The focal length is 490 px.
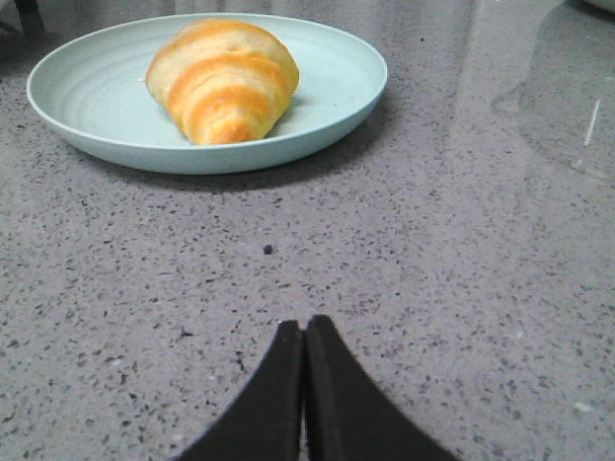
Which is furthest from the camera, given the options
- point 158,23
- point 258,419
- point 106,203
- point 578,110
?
point 158,23

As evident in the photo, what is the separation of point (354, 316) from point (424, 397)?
0.036m

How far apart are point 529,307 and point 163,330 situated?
12.9 centimetres

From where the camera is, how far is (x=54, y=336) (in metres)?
0.166

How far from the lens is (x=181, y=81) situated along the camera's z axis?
25.5 cm

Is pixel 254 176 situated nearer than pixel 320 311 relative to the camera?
No

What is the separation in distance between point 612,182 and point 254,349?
0.193 meters

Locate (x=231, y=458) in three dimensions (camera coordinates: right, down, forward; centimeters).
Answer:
(-1.0, 2.9, 6.4)

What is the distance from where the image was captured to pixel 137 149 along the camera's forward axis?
0.215 metres

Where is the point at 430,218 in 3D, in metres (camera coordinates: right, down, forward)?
(0.054, -0.005, 0.218)

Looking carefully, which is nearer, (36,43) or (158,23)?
(158,23)

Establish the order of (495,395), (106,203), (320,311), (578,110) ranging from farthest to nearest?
(578,110) > (106,203) > (320,311) > (495,395)

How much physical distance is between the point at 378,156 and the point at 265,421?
0.203 meters

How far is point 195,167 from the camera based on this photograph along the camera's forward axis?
227 mm

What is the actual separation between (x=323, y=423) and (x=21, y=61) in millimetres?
383

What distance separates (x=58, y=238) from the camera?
20.5 cm

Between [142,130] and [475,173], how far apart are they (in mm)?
179

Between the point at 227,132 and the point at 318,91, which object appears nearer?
the point at 227,132

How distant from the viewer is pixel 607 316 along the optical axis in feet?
0.581

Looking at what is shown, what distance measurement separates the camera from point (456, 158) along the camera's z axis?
0.848 ft

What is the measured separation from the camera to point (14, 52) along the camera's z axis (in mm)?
373

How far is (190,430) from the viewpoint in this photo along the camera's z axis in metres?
0.141

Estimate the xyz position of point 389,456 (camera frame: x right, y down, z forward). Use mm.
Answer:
(10, 29, 64)
